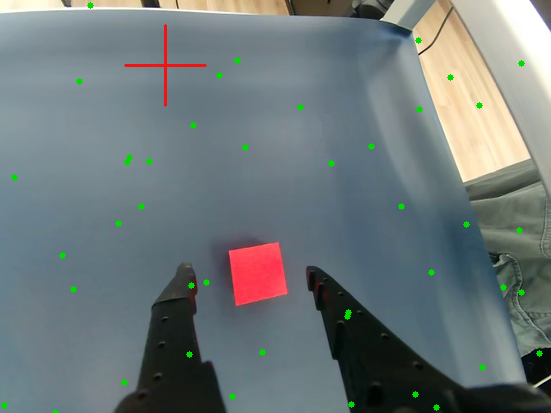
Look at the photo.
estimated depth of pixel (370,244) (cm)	25
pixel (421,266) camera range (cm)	26
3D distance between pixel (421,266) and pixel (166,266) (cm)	21
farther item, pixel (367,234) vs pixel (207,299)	pixel (367,234)
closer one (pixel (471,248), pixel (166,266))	pixel (166,266)
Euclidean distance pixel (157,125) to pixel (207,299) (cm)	13
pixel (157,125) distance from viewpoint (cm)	23
